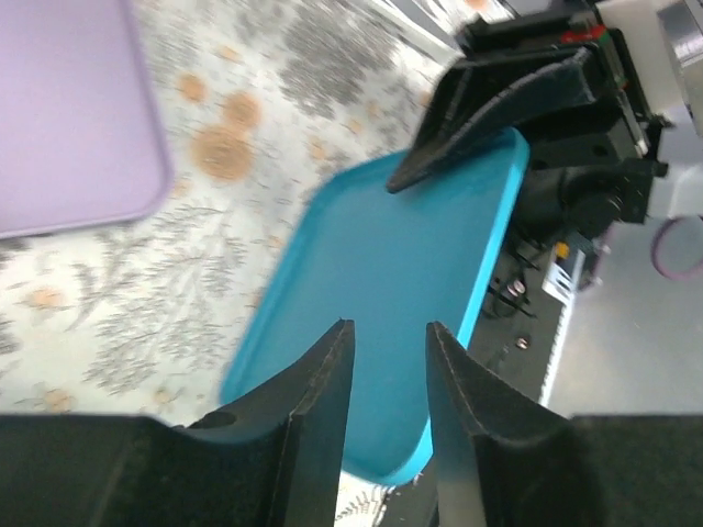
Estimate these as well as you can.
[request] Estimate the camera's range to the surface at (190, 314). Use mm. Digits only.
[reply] 334
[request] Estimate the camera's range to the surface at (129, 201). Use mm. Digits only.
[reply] 333
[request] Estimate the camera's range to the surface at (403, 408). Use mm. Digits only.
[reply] 186
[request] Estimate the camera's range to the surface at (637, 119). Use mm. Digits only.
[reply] 215
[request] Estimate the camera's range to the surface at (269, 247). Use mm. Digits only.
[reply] 367
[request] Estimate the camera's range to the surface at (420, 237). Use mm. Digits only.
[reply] 242
